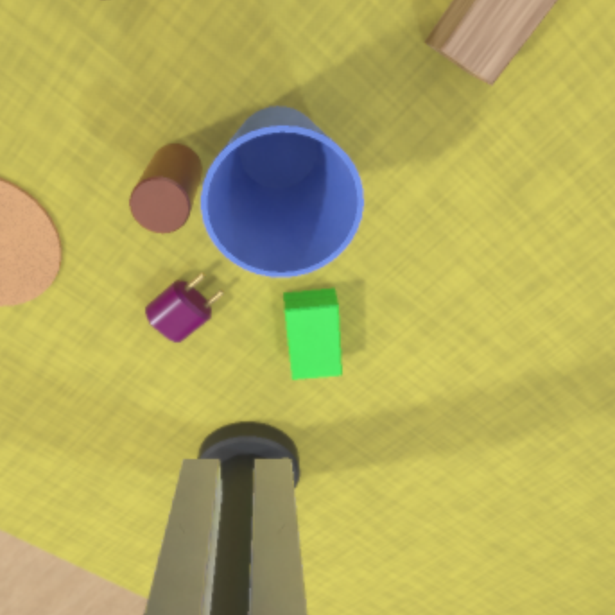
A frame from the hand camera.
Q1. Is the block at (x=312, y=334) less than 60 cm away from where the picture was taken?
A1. yes

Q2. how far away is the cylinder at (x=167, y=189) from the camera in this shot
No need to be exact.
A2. 29 cm

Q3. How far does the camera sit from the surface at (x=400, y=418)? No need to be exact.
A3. 48 cm

